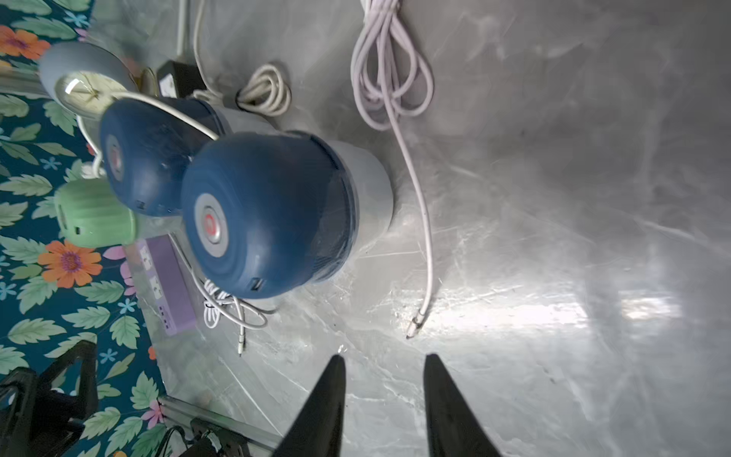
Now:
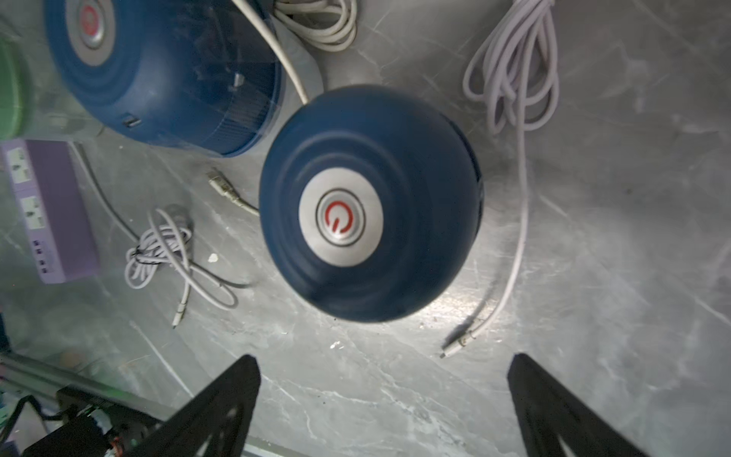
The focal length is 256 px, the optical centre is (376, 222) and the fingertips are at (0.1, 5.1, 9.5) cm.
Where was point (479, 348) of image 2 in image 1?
[447, 328]
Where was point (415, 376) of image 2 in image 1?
[407, 367]
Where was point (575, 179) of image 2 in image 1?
[471, 140]
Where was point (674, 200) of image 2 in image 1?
[569, 125]
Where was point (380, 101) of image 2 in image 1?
[226, 146]
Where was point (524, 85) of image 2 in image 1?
[384, 83]
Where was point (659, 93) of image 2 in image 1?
[513, 35]
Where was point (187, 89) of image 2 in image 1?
[160, 176]
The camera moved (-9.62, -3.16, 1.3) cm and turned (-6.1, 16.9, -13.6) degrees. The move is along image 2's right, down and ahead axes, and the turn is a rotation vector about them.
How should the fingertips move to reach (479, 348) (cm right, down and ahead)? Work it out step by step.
Match in image 1: (447, 328)
Lens distortion: small
With the camera's turn undone = (447, 328) rotated by (6.1, -16.9, 13.6) degrees = (347, 299)
Disparity in x = 347 − 479 = -132 px
Pixels from centre = 347 − 376 = -29 px
Depth = (focal length × move right − pixels from centre × move ahead) / disparity = (256 × (-9.62) − (-29) × 1.3) / (-132) = (-2462.72 − (-37.7)) / (-132) = -2425.02 / (-132) = 18.4 cm
Right of the camera ≈ 7.3 cm
Down from the camera ≈ 8.4 cm
Offset = (right, down, depth) − fingertips = (7.3, 8.4, 18.4) − (0.1, 5.1, 9.5) = (7.2, 3.3, 8.9) cm
Between the fingers? no
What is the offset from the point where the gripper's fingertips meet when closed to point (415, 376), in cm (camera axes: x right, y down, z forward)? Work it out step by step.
Match in image 1: (407, 367)
Lens distortion: small
With the camera's turn undone = (407, 367) rotated by (6.1, -16.9, 13.6) degrees = (301, 331)
Disparity in x = 301 − 415 = -114 px
Pixels from centre = 301 − 376 = -75 px
Depth = (focal length × move right − pixels from centre × move ahead) / disparity = (256 × (-9.62) − (-75) × 1.3) / (-114) = (-2462.72 − (-97.5)) / (-114) = -2365.22 / (-114) = 20.7 cm
Right of the camera ≈ 3.1 cm
Down from the camera ≈ 11.6 cm
Offset = (right, down, depth) − fingertips = (3.1, 11.6, 20.7) − (0.1, 5.1, 9.5) = (3.0, 6.5, 11.2) cm
Between the fingers? no
